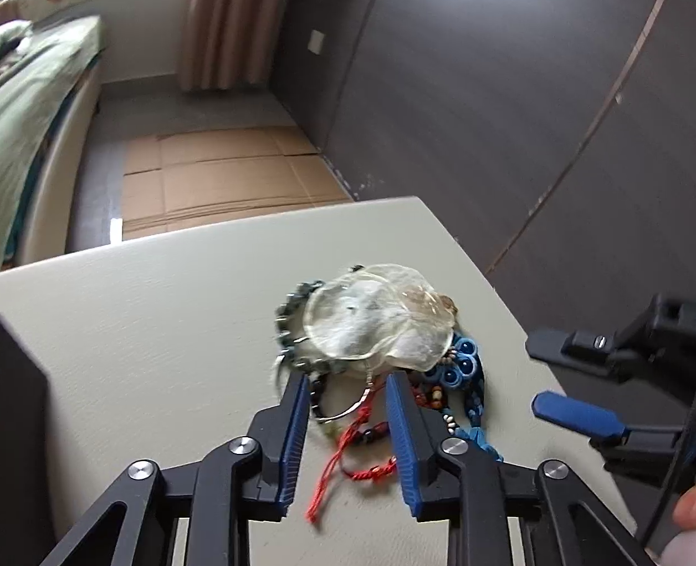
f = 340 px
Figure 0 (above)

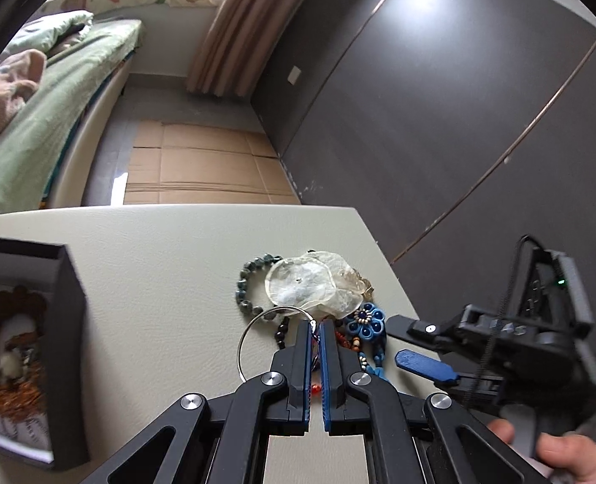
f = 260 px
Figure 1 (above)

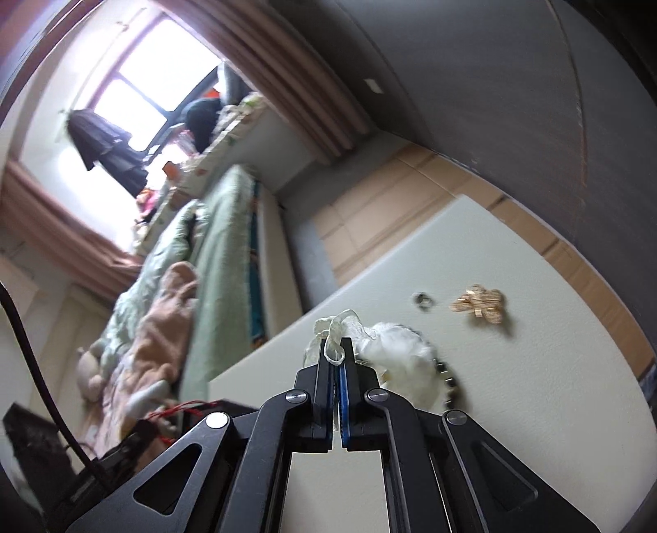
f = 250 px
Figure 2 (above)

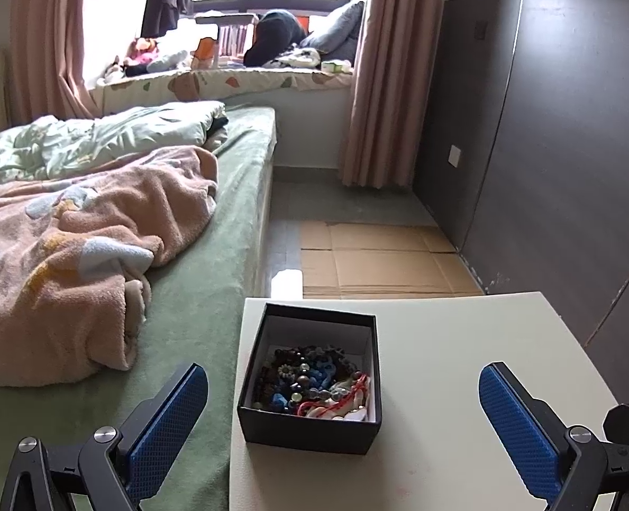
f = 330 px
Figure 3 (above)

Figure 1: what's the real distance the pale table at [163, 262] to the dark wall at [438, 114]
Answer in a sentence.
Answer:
In the real scene, the pale table at [163, 262] and the dark wall at [438, 114] are separated by 0.689 m, point to point.
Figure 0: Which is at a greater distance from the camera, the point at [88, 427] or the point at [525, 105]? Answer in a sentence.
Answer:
In terms of distance to the camera, between the point at [88, 427] and the point at [525, 105] the larger belongs to the point at [525, 105].
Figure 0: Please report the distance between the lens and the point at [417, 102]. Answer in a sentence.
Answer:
The camera sees the point at [417, 102] at a depth of 0.721 m.
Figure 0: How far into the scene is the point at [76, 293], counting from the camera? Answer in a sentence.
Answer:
Judging by eye, the point at [76, 293] is 0.158 m from the camera.
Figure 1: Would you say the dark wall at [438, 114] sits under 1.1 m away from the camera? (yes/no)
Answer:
Yes
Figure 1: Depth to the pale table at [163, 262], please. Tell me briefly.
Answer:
The pale table at [163, 262] sits 0.183 m from the camera.
